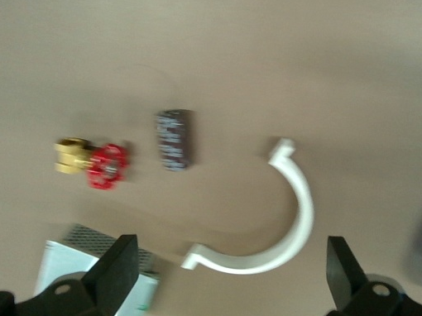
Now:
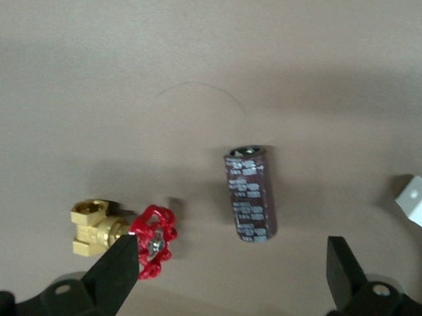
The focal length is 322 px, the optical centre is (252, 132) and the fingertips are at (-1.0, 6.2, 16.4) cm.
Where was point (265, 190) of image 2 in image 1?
[182, 138]
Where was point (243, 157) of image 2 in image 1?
[167, 116]
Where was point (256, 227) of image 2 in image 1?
[173, 161]
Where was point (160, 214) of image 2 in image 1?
[115, 149]
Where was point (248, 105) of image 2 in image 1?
[178, 83]
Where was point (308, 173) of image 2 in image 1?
[215, 130]
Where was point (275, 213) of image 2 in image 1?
[190, 154]
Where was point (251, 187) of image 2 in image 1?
[171, 135]
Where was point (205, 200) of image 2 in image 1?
[147, 143]
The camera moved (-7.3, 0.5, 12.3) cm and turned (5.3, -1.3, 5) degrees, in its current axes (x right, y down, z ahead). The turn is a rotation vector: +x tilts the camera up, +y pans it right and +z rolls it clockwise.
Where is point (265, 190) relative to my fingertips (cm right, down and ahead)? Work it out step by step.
Match in image 1: (182, 138)
Lens distortion: small
Corrected for the turn = (182, 138) rotated by (-5.3, 1.3, -5) degrees = (191, 174)
Shift in x = 191 - 265 = -74 px
Pixels from centre = 191 - 252 = -61 px
Depth = (focal length · move right - pixels from centre · move ahead) / shift = (322 · (-7.3) - (-61) · 12.3) / (-74) = (-2350.6 - (-750.3)) / (-74) = -1600.3 / (-74) = 21.6 cm
Right of the camera = (x - centre x) · depth / focal length = (265 - 252) · 21.6 / 322 = 0.9 cm
Down from the camera = (y - centre y) · depth / focal length = (190 - 132) · 21.6 / 322 = 3.9 cm
Offset = (right, down, depth) - fingertips = (0.9, 3.9, 21.6) - (-1.0, 6.2, 16.4) = (1.9, -2.3, 5.2) cm
Between the fingers? no
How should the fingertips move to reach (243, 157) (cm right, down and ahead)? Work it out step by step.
Match in image 1: (167, 116)
Lens distortion: small
Corrected for the turn = (167, 116) rotated by (-5.3, 1.3, -5) degrees = (175, 153)
Shift in x = 175 - 243 = -68 px
Pixels from centre = 175 - 252 = -77 px
Depth = (focal length · move right - pixels from centre · move ahead) / shift = (322 · (-7.3) - (-77) · 12.3) / (-68) = (-2350.6 - (-947.1)) / (-68) = -1403.5 / (-68) = 20.6 cm
Right of the camera = (x - centre x) · depth / focal length = (243 - 252) · 20.6 / 322 = -0.6 cm
Down from the camera = (y - centre y) · depth / focal length = (157 - 132) · 20.6 / 322 = 1.6 cm
Offset = (right, down, depth) - fingertips = (-0.6, 1.6, 20.6) - (-1.0, 6.2, 16.4) = (0.4, -4.6, 4.2) cm
Between the fingers? no
